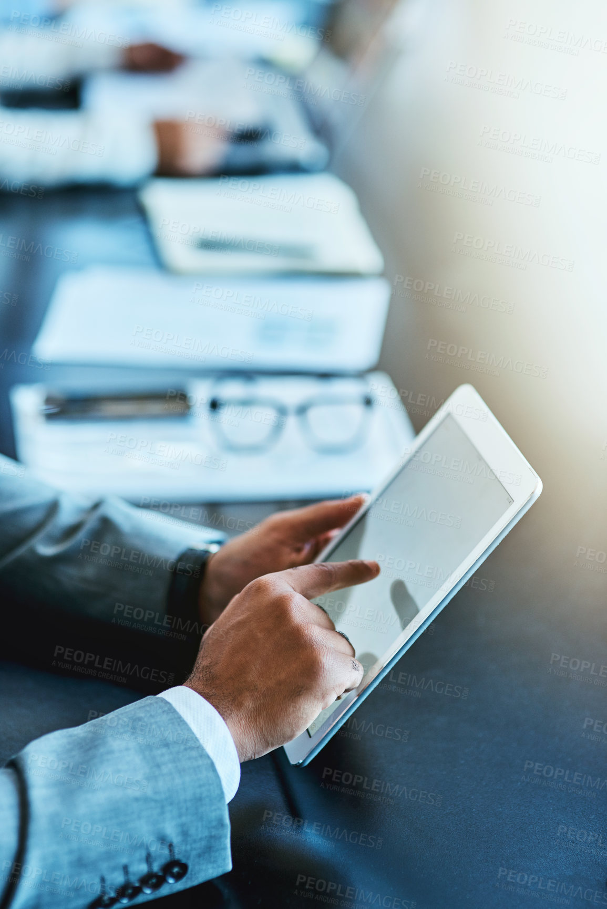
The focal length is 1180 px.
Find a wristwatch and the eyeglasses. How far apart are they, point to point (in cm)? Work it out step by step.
Wristwatch: pixel (189, 592), depth ≈ 76.0 cm
Eyeglasses: pixel (274, 415), depth ≈ 94.4 cm
Offset in the image plane ≈ 12.9 cm
Depth offset = 94.4 - 76.0 = 18.4 cm
Total distance = √(offset in the image plane² + depth offset²) = √(12.9² + 18.4²) = 22.5 cm
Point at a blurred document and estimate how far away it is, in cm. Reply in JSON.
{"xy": [216, 438], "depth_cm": 91.9}
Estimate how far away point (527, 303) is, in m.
1.067
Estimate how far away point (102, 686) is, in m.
0.706
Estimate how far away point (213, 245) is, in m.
1.108
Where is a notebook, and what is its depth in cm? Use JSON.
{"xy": [260, 225], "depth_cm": 114.5}
